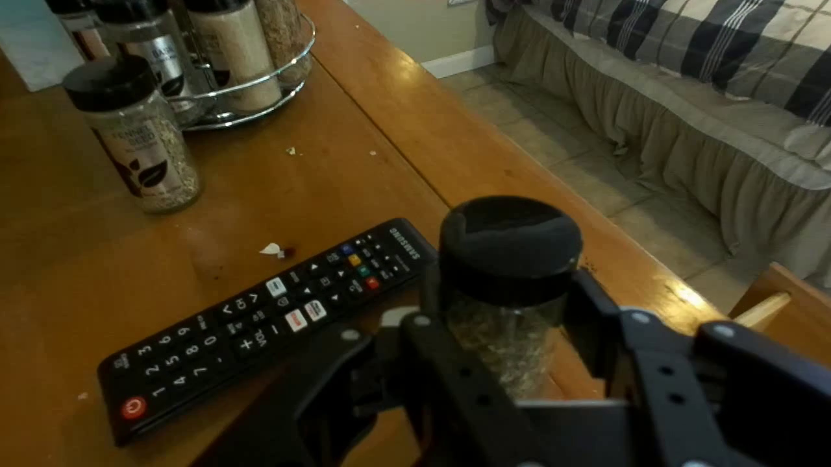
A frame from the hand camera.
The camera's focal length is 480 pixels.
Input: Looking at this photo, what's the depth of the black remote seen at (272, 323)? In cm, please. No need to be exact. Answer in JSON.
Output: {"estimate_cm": 22}
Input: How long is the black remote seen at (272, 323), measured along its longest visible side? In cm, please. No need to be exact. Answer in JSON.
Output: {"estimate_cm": 16}
